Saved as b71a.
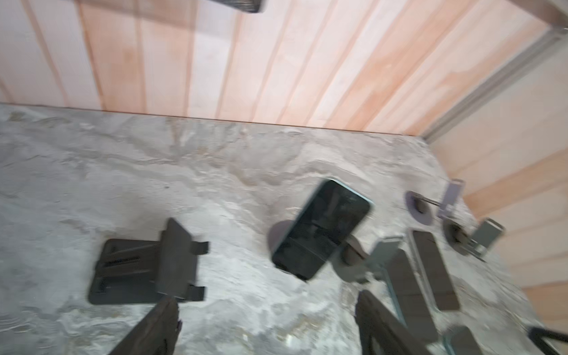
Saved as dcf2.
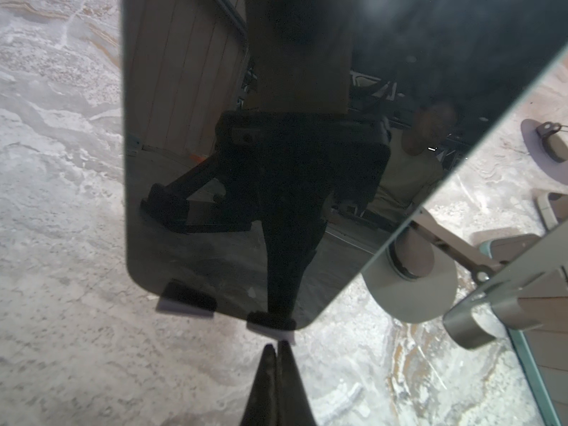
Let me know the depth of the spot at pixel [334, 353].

roughly 13.2 centimeters

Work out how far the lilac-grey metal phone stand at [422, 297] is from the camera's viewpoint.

roughly 16.1 centimeters

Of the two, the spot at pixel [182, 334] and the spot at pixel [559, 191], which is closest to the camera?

the spot at pixel [182, 334]

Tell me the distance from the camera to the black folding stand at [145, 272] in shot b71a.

roughly 22.7 centimeters

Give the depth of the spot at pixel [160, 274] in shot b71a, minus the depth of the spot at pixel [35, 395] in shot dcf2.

11.9 centimeters

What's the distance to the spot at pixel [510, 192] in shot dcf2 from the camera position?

roughly 23.8 centimeters

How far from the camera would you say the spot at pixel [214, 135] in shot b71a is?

roughly 43.1 centimeters

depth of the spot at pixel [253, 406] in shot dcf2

roughly 6.3 centimeters

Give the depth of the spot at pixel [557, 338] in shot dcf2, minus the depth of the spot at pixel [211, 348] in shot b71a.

-9.8 centimeters

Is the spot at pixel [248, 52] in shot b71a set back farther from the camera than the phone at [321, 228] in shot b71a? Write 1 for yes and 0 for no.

1

